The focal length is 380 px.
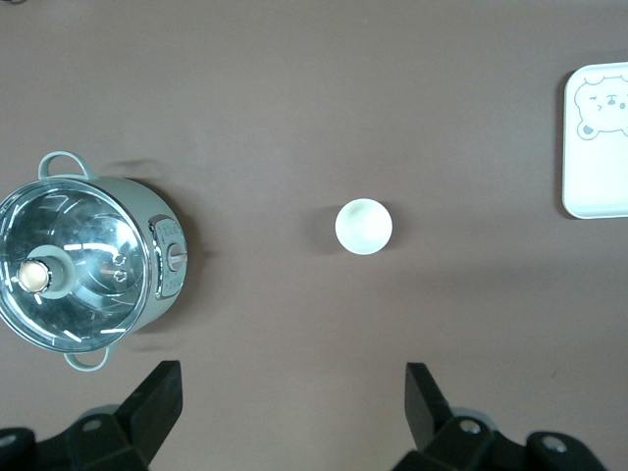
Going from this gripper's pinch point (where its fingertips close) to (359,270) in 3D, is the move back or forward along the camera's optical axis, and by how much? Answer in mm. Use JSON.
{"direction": "forward", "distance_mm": 451}

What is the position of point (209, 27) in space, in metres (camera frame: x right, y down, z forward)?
(-0.168, -0.330, 0.589)

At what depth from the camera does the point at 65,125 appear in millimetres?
626

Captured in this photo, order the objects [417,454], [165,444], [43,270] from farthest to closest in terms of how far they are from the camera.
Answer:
1. [165,444]
2. [43,270]
3. [417,454]

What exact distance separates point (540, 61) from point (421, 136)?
20.1 cm

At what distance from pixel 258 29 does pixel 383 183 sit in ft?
1.000

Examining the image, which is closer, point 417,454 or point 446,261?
point 417,454

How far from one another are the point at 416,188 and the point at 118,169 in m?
0.488

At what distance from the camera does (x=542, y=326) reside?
602mm

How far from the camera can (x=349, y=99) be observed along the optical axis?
1.918 feet

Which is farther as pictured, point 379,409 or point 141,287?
point 379,409

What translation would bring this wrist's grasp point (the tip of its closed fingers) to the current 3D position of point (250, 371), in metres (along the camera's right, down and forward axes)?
(-0.104, 0.164, 0.488)

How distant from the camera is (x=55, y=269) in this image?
0.471 metres

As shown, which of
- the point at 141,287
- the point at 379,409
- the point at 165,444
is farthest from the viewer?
the point at 165,444

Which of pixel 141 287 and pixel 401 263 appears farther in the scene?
pixel 401 263

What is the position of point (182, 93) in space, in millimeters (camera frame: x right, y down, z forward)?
(-216, -233, 604)

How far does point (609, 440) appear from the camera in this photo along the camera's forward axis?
2.019ft

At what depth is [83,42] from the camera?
0.607m

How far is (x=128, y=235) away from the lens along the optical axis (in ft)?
1.855

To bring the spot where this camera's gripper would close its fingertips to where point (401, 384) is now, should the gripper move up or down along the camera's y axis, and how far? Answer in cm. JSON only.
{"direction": "down", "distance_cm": 17.9}

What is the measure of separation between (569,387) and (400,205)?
40.3 centimetres

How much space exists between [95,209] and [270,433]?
46.7cm

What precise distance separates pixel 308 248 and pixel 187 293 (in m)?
0.221

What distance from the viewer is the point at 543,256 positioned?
589 mm

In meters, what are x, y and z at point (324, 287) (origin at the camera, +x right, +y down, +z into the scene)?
(0.012, 0.079, 0.624)

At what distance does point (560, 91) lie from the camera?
1.829 feet

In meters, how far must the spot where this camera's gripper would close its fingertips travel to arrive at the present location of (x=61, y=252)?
0.451
